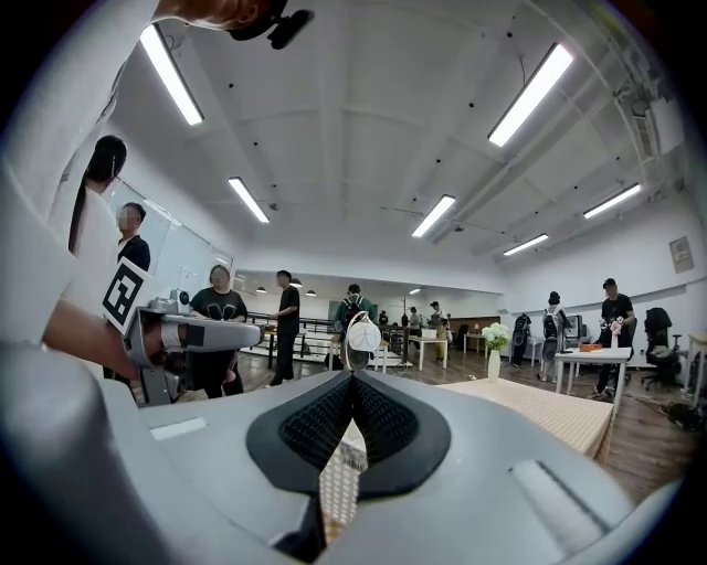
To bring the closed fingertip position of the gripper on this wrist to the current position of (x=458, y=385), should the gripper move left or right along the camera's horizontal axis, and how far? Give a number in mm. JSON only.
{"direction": "right", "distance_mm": 628}

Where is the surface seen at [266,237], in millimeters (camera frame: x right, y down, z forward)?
(-2304, -1225, 4048)

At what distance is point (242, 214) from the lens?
359.2 centimetres

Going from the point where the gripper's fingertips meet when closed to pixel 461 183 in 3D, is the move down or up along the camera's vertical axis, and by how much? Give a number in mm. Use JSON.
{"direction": "up", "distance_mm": 1955}

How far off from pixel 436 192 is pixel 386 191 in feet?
3.421

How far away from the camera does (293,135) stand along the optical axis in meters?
1.978

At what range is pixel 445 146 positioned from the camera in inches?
75.64

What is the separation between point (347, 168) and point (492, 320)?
5931 millimetres

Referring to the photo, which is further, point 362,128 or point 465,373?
point 465,373

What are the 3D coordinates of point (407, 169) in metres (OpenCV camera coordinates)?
(0.938, -2.021, 2.528)

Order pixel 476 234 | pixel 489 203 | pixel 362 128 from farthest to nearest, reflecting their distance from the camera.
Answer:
pixel 476 234, pixel 489 203, pixel 362 128

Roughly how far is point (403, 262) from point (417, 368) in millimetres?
2703

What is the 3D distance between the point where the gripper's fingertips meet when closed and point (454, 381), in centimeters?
369.7

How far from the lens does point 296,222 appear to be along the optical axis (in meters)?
4.203

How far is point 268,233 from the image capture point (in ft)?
13.360

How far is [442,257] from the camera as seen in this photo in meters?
4.520

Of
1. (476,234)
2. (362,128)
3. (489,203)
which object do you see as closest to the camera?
(362,128)

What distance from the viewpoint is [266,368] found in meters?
2.735

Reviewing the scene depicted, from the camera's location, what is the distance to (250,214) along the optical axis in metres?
3.638

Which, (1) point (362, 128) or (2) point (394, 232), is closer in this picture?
(1) point (362, 128)

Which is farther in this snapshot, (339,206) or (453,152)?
(339,206)

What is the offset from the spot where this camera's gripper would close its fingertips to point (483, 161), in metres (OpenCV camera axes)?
(2.137, -2.069, 1.854)

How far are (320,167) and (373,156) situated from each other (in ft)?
3.186

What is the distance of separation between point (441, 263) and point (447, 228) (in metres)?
1.087

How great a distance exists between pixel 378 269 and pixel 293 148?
3.197 m

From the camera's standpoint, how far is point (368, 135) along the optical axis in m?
1.997

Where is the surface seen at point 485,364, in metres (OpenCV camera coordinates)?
(3.491, 2.146, 3.490)
